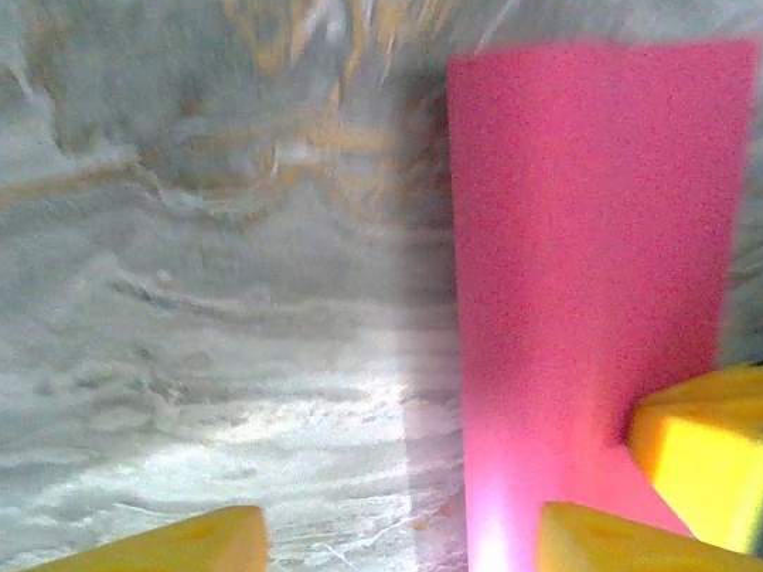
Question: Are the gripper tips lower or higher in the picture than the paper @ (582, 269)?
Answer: Lower.

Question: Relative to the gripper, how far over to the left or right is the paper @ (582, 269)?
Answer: 4.1 cm to the right.

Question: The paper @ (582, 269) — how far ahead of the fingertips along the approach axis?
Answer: 5.0 cm.

